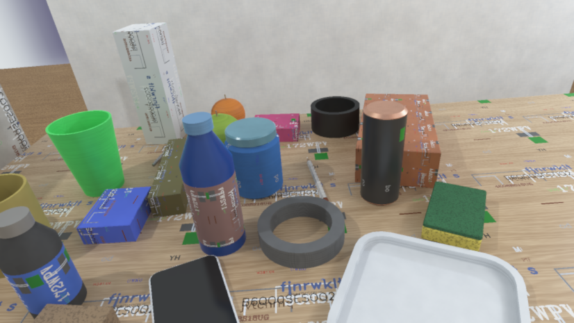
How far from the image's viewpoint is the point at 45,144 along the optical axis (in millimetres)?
740

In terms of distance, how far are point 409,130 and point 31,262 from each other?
494 mm

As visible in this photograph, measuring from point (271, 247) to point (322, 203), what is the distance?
0.097 meters

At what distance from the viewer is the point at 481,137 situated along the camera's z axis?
63.1cm

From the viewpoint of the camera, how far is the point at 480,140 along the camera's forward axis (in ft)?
2.039

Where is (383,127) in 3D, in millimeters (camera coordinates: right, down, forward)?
(114, -41, 424)

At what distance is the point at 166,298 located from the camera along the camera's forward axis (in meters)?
0.368

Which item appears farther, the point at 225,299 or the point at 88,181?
the point at 88,181

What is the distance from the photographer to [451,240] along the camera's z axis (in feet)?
1.337

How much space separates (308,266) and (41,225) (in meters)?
0.272

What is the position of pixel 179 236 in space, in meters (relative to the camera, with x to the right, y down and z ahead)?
(-0.140, 0.097, 0.463)

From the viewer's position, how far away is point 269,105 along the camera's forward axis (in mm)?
985

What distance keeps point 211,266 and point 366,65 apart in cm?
71.2

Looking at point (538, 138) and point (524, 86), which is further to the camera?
point (524, 86)

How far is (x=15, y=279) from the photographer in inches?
12.96

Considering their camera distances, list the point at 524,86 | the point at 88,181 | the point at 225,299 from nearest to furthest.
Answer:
1. the point at 225,299
2. the point at 88,181
3. the point at 524,86

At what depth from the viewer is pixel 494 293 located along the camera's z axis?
35.1 centimetres
